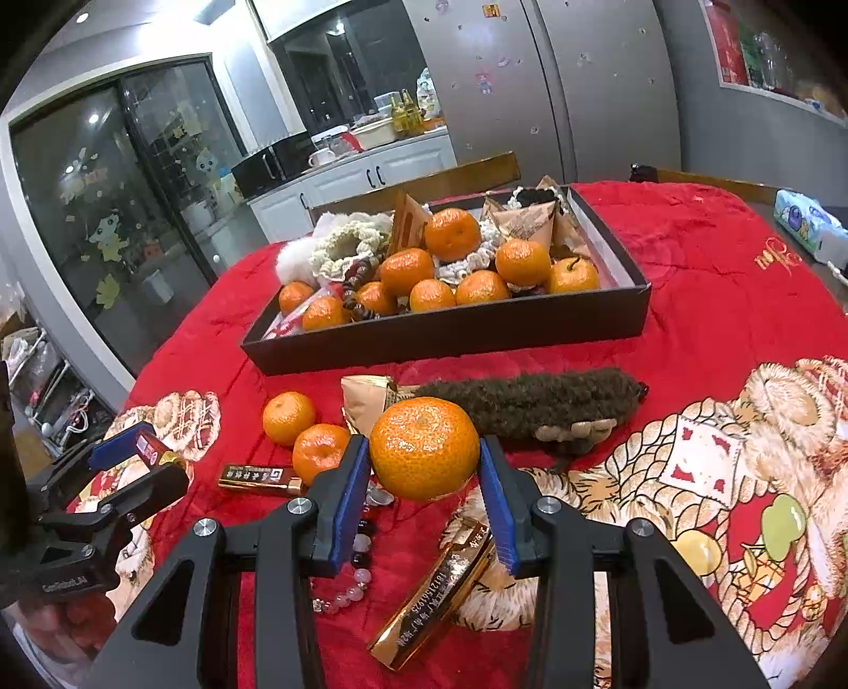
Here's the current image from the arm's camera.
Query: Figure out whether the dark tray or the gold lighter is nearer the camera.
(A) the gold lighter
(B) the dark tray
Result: (A)
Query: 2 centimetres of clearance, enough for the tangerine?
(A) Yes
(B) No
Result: (B)
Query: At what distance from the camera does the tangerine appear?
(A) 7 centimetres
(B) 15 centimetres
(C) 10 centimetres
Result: (C)
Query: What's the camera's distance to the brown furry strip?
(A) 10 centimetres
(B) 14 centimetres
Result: (B)
